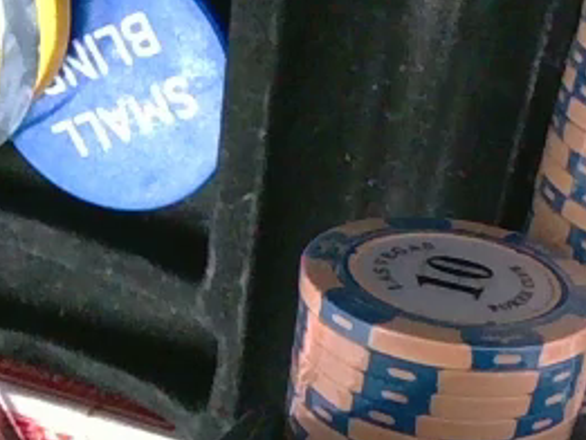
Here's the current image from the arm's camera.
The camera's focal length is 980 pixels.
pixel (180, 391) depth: 0.20 m
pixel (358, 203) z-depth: 0.18 m
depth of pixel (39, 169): 0.20 m
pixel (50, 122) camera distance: 0.19 m
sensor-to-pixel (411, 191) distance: 0.18 m
